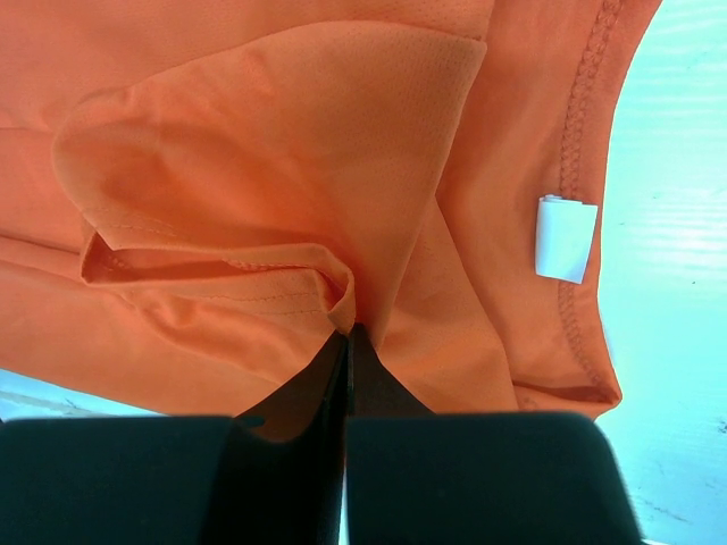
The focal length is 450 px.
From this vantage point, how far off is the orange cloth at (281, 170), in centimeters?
approx. 15.5 cm

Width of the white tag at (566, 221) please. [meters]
approx. 0.017 m

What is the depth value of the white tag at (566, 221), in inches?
approx. 5.4 in

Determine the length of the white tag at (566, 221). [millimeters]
approx. 25 mm

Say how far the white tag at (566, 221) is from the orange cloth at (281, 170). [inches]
approx. 3.7 in

